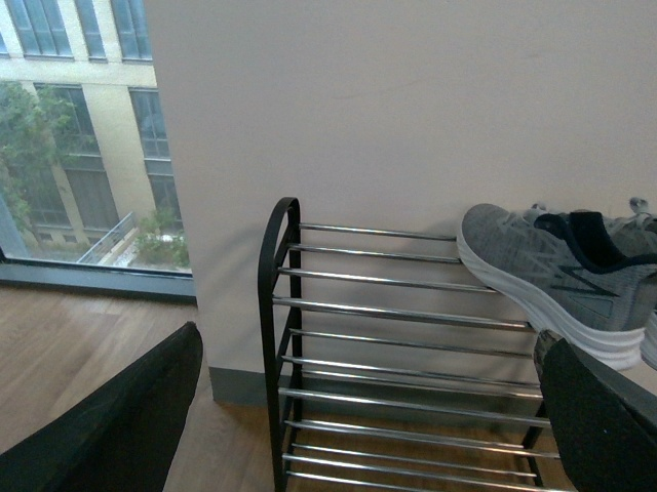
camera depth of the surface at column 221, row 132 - 53.5 centimetres
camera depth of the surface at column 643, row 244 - 32.8 centimetres
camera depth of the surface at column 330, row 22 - 45.4 centimetres
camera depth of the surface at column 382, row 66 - 47.2 centimetres
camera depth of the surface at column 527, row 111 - 48.1 centimetres
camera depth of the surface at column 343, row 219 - 57.8 centimetres
